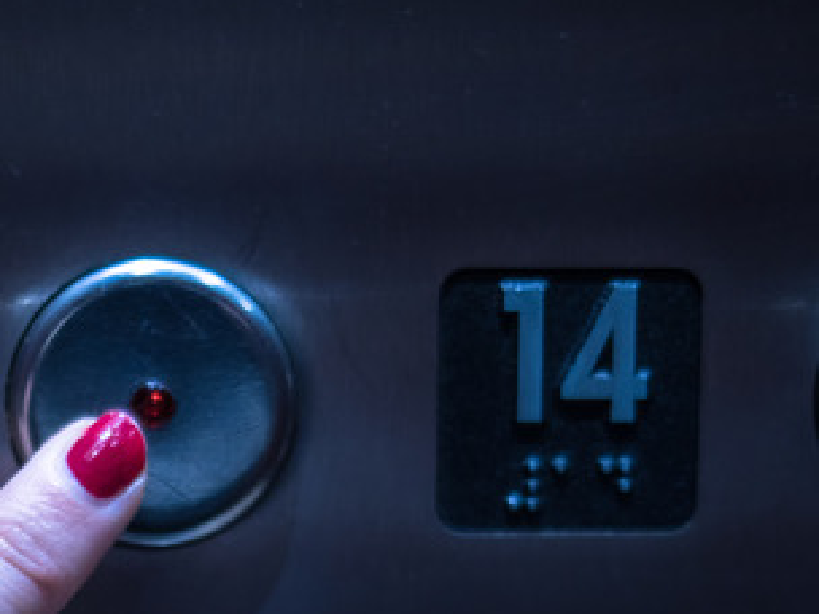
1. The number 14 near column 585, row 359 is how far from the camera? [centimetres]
about 25.9 cm
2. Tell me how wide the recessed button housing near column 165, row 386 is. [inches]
about 1.5 in
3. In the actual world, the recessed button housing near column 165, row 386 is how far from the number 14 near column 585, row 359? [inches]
about 2.2 in
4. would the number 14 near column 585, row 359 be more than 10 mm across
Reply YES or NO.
YES
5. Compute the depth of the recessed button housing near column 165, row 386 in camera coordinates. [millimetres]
about 256 mm
